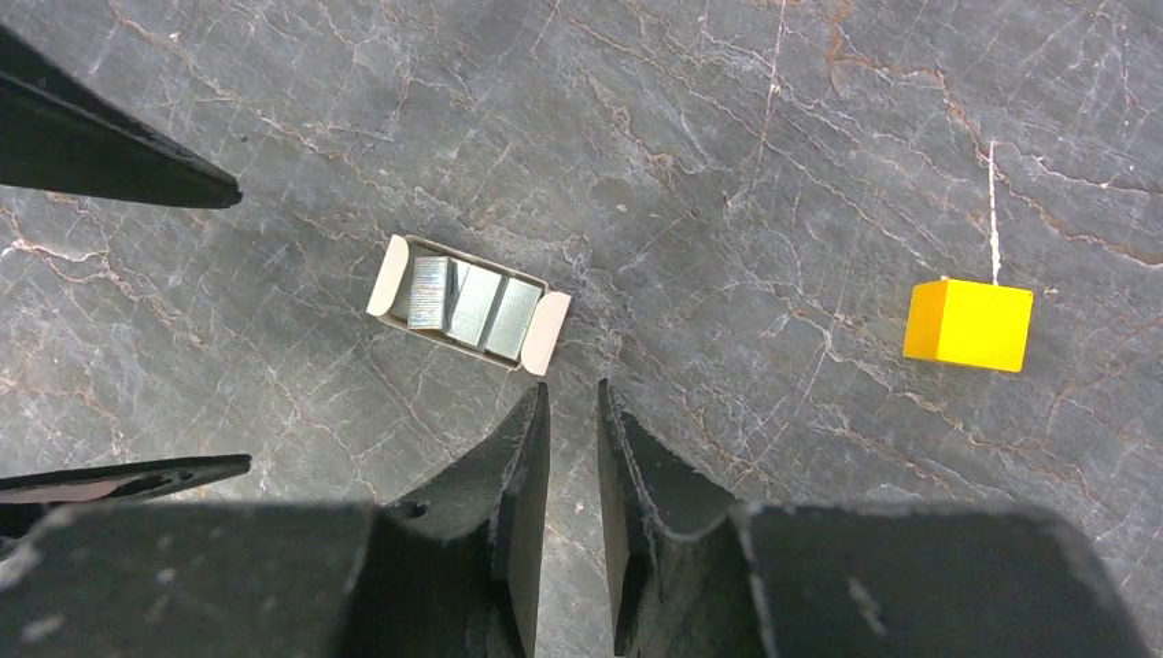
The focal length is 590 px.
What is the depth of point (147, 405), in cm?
23.1
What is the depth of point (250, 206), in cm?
22.8
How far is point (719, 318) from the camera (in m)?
0.21
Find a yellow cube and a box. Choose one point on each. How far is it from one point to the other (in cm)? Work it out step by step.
Yellow cube: pixel (967, 329), depth ≈ 17.9 cm
Box: pixel (390, 287), depth ≈ 20.3 cm
Offset across the image ≈ 18.3 cm
Depth offset = 20.3 - 17.9 = 2.4 cm
Total distance = √(offset across the image² + depth offset²) = √(18.3² + 2.4²) = 18.5 cm
